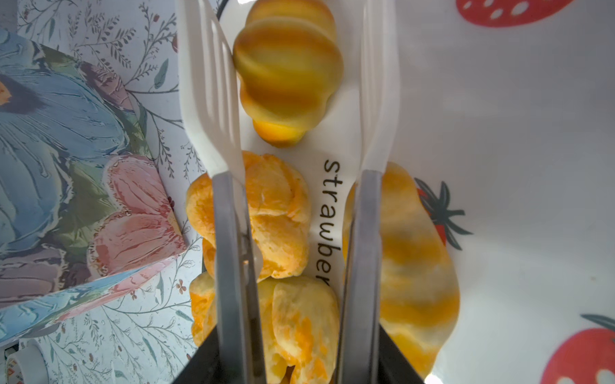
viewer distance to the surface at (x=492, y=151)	0.126 metres
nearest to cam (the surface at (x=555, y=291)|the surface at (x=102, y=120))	the surface at (x=555, y=291)
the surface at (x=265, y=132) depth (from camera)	0.154 metres
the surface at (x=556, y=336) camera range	0.121 metres
